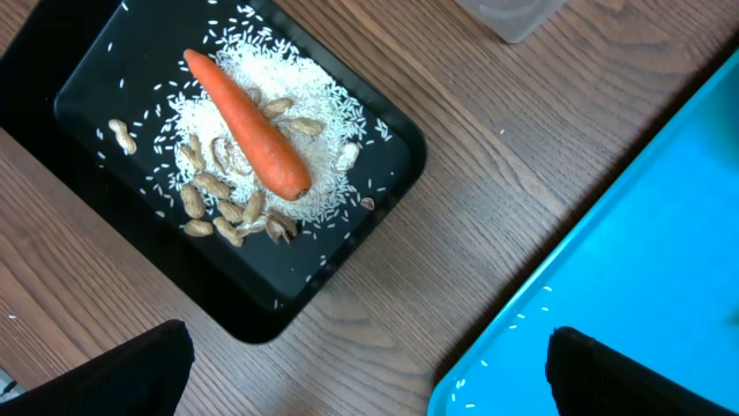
how do i move the hand so it points straight at the black tray at pixel (62, 97), left/right and up/down
A) 239 millimeters right, 23 millimeters down B) 239 millimeters left, 23 millimeters down C) 239 millimeters right, 23 millimeters up D) 239 millimeters left, 23 millimeters up
D
How far forward, along the gripper's axis, is the carrot at pixel (281, 169) from the tips of the jaws?
A) 153 millimeters B) 71 millimeters
A
My fingers vs the carrot at pixel (281, 169): how far apart, left to right?
A) 56 millimeters left B) 56 millimeters right
A
From the fingertips, how far forward (along the gripper axis) is the black tray at pixel (62, 97)?
A) 225 millimeters B) 370 millimeters
A
